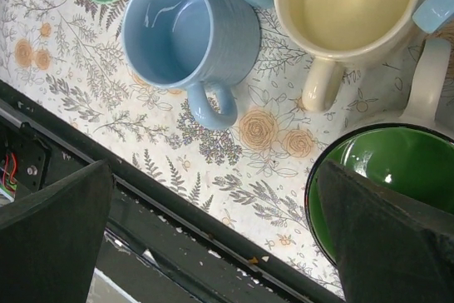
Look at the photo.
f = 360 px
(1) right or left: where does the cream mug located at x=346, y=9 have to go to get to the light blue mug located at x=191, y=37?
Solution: left
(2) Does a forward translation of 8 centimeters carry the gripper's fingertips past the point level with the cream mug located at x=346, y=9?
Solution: no
